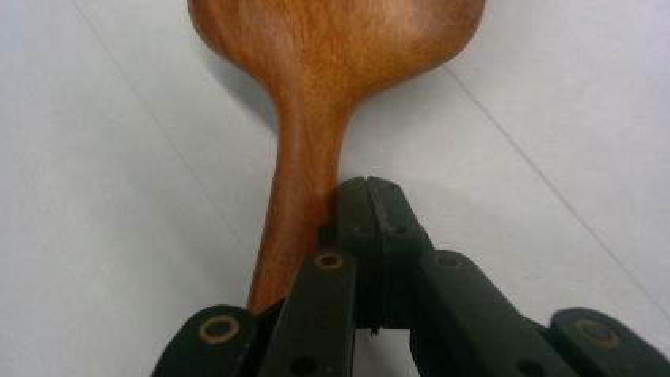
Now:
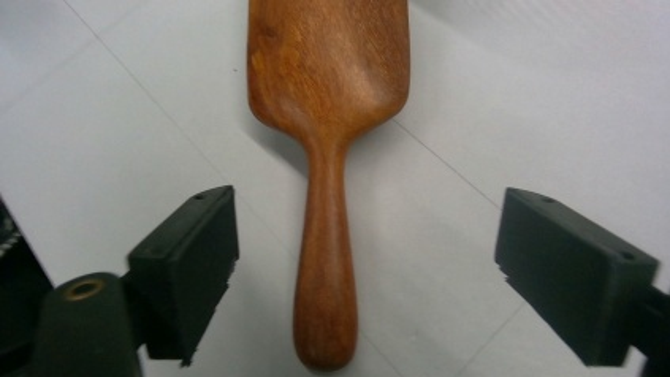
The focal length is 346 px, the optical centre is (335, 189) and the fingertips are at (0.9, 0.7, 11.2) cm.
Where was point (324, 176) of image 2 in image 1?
[301, 160]
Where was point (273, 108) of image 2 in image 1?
[224, 22]
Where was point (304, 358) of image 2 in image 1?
out of view
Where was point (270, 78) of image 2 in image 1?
out of view
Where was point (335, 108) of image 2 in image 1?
[334, 36]
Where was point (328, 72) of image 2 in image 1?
out of view
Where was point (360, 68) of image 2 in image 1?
out of view
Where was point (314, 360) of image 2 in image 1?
out of view
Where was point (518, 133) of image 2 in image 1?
[655, 109]
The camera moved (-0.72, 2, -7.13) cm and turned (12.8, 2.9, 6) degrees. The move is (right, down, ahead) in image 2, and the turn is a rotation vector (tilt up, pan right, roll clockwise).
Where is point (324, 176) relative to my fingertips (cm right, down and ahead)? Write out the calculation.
Match in image 1: (301, 160)
Lens distortion: small
Without the rotation = (301, 160) rotated by (-12.8, -2.9, -6) degrees = (284, 242)
Disparity in y = 242 − 176 = 66 px
Pixels from centre = 242 − 189 = 53 px
Depth = (focal length × move down − pixels from centre × move ahead) / disparity = (346 × 2 − 53 × (-7.13)) / 66 = (692 − (-377.89)) / 66 = 1069.89 / 66 = 16.2 cm
Right of the camera = (x − centre x) × depth / focal length = (324 − 335) × 16.2 / 346 = -0.5 cm
Down from the camera = (y − centre y) × depth / focal length = (176 − 189) × 16.2 / 346 = -0.6 cm
Offset = (right, down, depth) − fingertips = (-0.5, -0.6, 16.2) − (0.9, 0.7, 11.2) = (-1.4, -1.3, 5.0) cm
Would the fingertips close on that exact spot? no
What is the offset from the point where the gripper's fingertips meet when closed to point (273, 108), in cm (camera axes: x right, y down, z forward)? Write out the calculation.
Match in image 1: (224, 22)
Lens distortion: small
Without the rotation = (224, 22) rotated by (-12.8, -2.9, -6) degrees = (201, 119)
Disparity in x = 201 − 273 = -72 px
Pixels from centre = 201 − 335 = -134 px
Depth = (focal length × move right − pixels from centre × move ahead) / disparity = (346 × (-0.72) − (-134) × (-7.13)) / (-72) = (-249.12 − 955.42) / (-72) = -1204.54 / (-72) = 16.7 cm
Right of the camera = (x − centre x) × depth / focal length = (273 − 335) × 16.7 / 346 = -3.0 cm
Down from the camera = (y − centre y) × depth / focal length = (108 − 189) × 16.7 / 346 = -3.9 cm
Offset = (right, down, depth) − fingertips = (-3.0, -3.9, 16.7) − (0.9, 0.7, 11.2) = (-3.9, -4.6, 5.5) cm
Would the fingertips close on that exact spot? no
